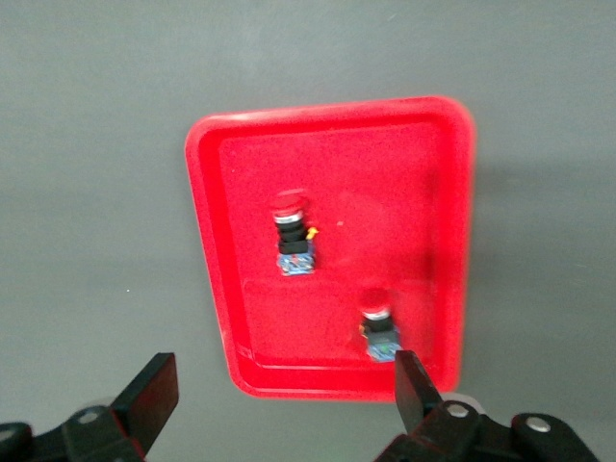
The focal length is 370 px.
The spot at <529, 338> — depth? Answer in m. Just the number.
0.410

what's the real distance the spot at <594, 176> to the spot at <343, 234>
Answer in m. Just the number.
0.241

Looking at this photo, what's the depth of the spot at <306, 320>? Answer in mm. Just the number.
437

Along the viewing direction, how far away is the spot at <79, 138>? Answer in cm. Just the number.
39.2

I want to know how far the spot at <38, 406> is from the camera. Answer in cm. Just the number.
54.8

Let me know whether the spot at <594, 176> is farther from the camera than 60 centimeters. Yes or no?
No

